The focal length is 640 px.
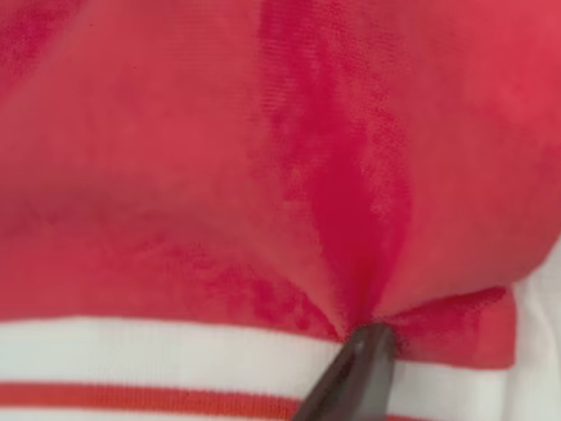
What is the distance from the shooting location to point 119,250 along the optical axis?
0.113 metres

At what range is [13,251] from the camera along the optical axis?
0.394 ft

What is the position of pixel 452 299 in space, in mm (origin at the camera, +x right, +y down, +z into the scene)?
(24, 13, 91)

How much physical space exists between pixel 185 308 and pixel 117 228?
0.66 inches

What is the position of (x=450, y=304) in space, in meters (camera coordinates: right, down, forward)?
(0.024, 0.014, 0.091)

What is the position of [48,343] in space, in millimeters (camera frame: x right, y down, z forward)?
(-36, 22, 117)

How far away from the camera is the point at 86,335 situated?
11.4 centimetres

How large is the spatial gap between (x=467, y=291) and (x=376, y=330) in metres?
0.016

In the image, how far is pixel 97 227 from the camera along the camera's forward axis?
0.378 feet

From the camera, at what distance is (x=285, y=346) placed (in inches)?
4.03

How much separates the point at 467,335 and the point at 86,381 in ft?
0.203

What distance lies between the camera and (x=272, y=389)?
10.3cm

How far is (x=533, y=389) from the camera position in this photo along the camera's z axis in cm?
8.8

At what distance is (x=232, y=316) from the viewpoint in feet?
0.347

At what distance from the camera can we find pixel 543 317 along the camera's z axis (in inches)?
3.54
